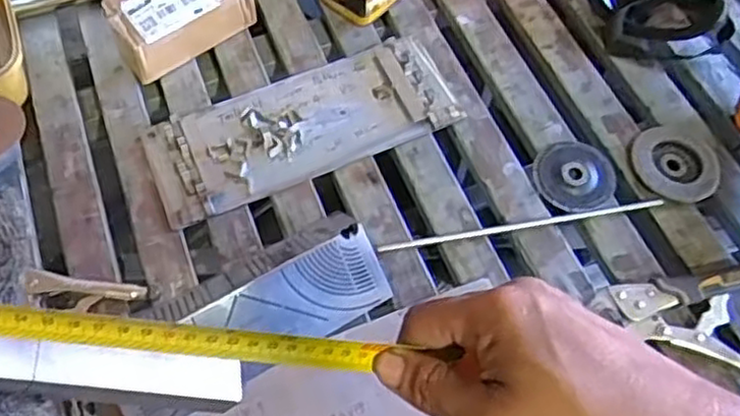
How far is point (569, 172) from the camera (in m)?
0.79
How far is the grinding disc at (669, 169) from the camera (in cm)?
79.7
